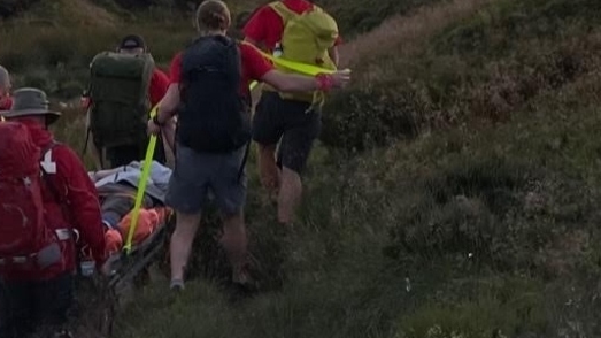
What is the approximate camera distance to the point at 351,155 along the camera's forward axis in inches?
417

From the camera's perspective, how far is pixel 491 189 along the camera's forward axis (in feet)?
25.8

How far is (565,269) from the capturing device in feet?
20.5

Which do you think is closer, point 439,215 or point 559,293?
point 559,293

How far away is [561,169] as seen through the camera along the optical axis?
793 cm

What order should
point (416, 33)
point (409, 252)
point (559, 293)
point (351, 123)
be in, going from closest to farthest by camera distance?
point (559, 293)
point (409, 252)
point (351, 123)
point (416, 33)

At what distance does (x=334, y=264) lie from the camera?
7289 mm

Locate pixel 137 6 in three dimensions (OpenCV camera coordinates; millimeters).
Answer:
(-6377, -6356, 44277)

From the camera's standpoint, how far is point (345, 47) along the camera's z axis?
17.9 metres

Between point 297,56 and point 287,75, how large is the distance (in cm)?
65

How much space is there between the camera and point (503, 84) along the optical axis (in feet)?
35.6

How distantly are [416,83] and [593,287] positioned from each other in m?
5.91

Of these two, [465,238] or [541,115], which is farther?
[541,115]

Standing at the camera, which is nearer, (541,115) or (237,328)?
(237,328)

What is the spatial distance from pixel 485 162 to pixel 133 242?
258 cm

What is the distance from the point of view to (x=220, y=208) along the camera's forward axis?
7561mm

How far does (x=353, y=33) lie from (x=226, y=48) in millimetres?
16711

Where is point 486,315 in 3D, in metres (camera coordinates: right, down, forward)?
(0.90, 0.71, 5.44)

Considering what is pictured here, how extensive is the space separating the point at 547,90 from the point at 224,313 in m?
4.89

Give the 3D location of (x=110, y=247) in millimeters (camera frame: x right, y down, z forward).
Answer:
(-1176, 489, 7017)

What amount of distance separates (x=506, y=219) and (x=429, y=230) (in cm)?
54

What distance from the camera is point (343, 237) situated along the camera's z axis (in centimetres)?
771

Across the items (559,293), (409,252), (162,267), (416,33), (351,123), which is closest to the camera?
(559,293)
